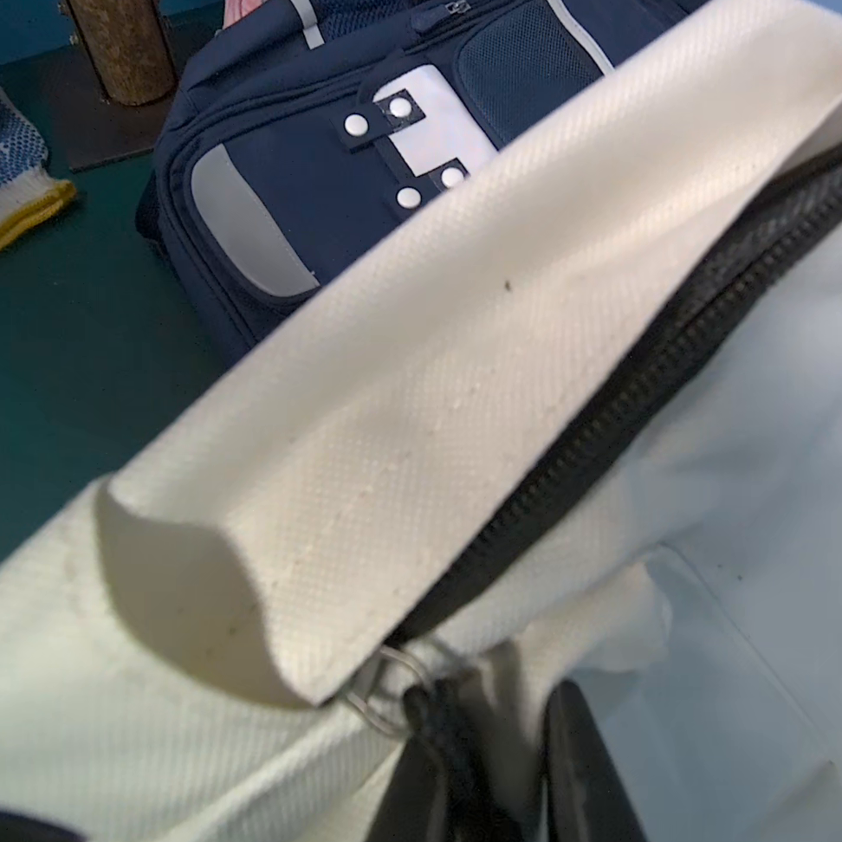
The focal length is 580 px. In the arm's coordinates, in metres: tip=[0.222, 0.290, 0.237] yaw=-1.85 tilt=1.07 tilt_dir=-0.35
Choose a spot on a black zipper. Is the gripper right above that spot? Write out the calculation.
Black zipper: at (802, 207)
Spot straight below the gripper: (507, 742)
Error right in the image ~ 0.038 m
Error up in the image ~ 0.062 m
Image right, in the arm's axes = (cos(yaw), sin(yaw)) = (cos(-1.85), sin(-1.85)) = (-0.276, -0.961)
Image up, in the arm's axes = (-sin(yaw), cos(yaw)) = (0.961, -0.276)
Move = error right * image right + error up * image up = 0.038 * (-0.276, -0.961) + 0.062 * (0.961, -0.276) = (0.049, -0.054) m
Target = tip + move = (0.222, 0.290) + (0.049, -0.054) = (0.271, 0.236) m
Distance to move = sqrt(0.049**2 + (-0.054)**2) = 0.073 m
Lined up (within 0.02 m)? 0.073 >= 0.02, so no
